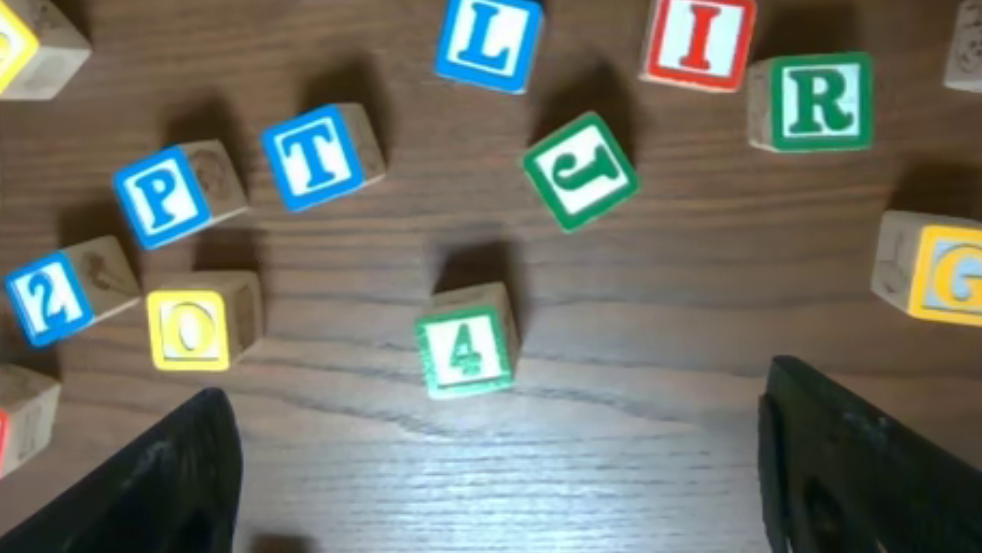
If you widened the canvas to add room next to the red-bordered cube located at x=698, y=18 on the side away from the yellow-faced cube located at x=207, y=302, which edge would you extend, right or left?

Right

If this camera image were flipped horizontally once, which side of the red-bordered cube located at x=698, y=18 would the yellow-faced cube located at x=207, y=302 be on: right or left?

Right

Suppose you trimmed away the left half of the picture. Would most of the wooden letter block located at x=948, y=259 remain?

Yes

